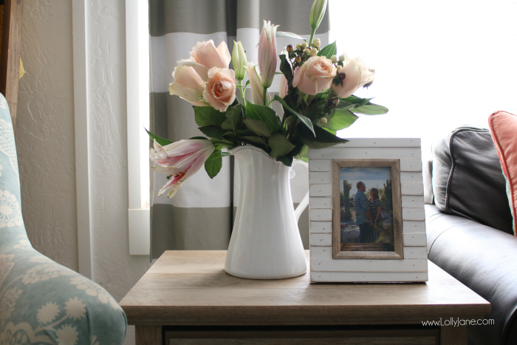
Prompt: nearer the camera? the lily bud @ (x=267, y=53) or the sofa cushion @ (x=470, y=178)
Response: The lily bud

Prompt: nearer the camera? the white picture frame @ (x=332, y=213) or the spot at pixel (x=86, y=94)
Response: The white picture frame @ (x=332, y=213)

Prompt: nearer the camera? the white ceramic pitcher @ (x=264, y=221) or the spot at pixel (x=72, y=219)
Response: The white ceramic pitcher @ (x=264, y=221)

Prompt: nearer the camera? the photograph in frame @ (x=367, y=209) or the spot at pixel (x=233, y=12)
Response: The photograph in frame @ (x=367, y=209)

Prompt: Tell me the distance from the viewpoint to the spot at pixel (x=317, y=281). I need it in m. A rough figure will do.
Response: ~0.79 m

